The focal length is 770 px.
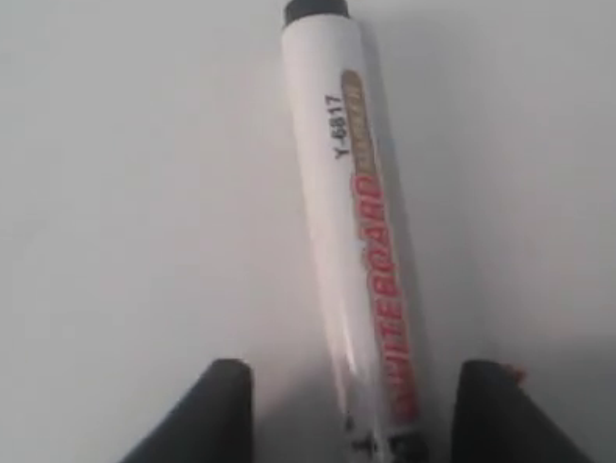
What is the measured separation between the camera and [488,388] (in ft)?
0.34

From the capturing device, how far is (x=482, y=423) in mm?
100

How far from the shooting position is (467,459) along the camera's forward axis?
0.11 meters

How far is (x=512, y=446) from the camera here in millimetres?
90

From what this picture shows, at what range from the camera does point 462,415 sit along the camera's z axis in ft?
0.36
